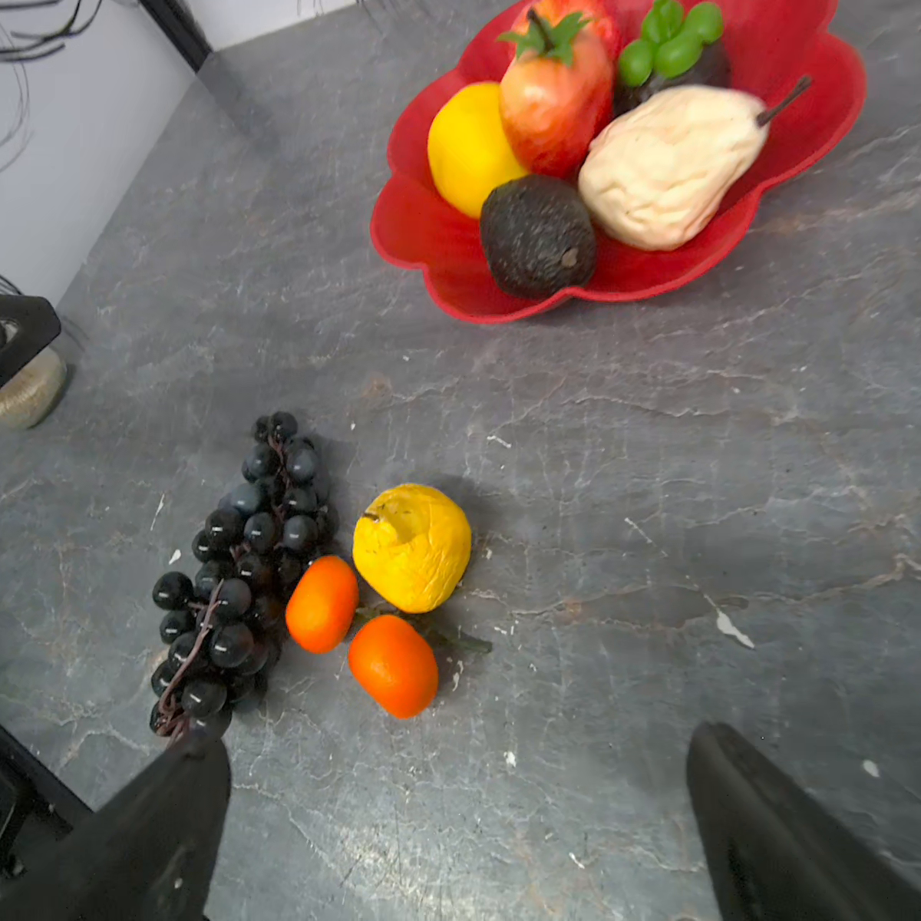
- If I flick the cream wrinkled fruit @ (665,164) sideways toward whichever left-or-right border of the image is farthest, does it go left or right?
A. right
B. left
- B
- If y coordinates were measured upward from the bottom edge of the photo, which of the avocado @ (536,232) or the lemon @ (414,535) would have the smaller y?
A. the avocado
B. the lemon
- B
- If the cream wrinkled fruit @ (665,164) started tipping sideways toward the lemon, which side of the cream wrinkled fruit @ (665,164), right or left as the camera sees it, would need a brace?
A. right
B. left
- B
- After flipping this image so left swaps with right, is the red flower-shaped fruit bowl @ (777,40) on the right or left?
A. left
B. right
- A
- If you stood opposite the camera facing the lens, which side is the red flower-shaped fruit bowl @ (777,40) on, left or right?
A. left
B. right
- A
